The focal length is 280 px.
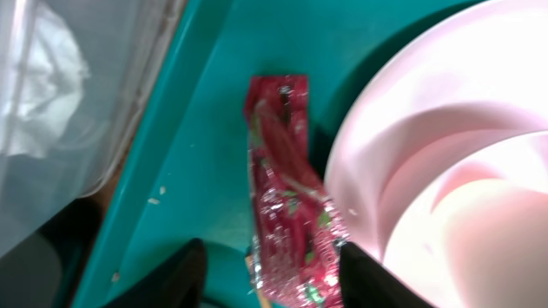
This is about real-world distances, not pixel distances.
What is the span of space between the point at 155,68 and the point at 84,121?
5.1cm

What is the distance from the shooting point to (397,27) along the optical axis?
0.469 feet

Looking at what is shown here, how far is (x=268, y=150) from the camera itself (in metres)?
0.136

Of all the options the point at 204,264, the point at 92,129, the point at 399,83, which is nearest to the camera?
the point at 204,264

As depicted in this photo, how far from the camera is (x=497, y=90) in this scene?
143 mm

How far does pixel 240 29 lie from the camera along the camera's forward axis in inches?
5.73

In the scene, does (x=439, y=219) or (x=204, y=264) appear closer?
(x=204, y=264)

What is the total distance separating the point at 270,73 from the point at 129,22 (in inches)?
2.97

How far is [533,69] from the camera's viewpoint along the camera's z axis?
138 mm

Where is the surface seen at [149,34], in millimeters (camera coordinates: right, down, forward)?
(-63, -61, 142)

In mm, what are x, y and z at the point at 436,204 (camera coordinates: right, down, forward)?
(89, 28, 153)

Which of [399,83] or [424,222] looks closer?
[399,83]

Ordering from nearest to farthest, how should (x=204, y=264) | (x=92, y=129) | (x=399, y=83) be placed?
(x=204, y=264) < (x=399, y=83) < (x=92, y=129)

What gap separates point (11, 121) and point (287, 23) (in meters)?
0.147

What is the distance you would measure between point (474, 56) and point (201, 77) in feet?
0.449

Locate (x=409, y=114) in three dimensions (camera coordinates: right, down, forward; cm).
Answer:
(6.9, -2.0, 14.3)

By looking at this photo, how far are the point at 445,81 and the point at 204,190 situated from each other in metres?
0.144

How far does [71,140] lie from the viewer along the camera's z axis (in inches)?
6.14

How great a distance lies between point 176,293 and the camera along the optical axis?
0.226 feet

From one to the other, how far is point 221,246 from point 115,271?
78 millimetres

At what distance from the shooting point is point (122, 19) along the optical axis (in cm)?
14.2

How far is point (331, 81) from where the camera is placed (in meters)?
0.152

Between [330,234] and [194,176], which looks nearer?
[330,234]
